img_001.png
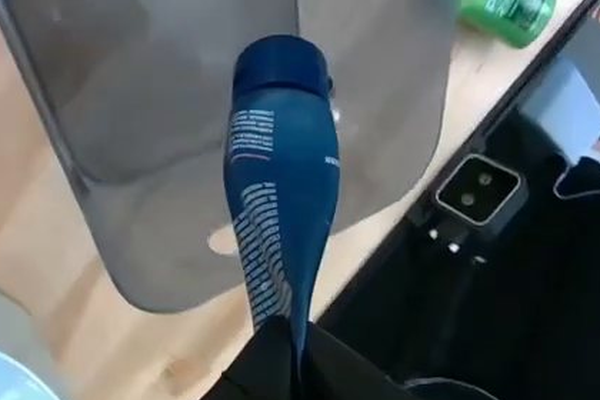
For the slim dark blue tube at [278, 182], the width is 3 cm.
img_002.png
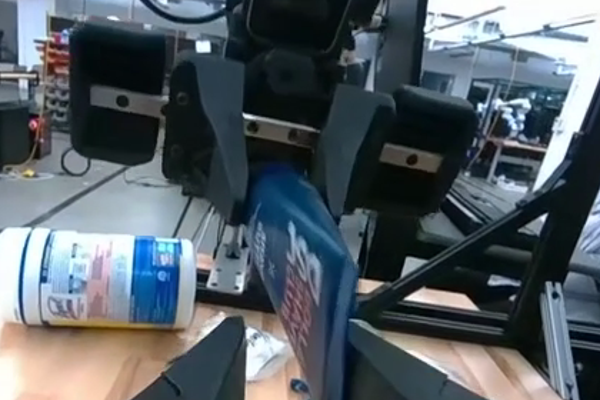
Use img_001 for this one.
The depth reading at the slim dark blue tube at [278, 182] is 11 cm.
